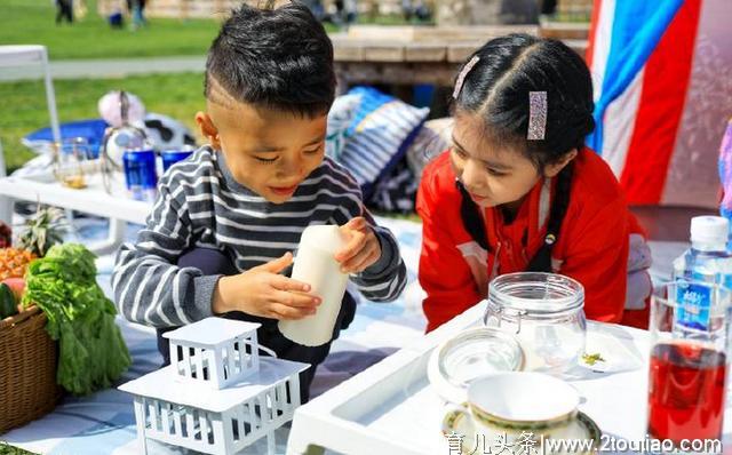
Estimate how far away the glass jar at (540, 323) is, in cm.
118.5
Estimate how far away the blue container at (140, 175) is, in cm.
240.6
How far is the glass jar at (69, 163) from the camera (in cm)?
269.9
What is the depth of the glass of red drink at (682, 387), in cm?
94.9
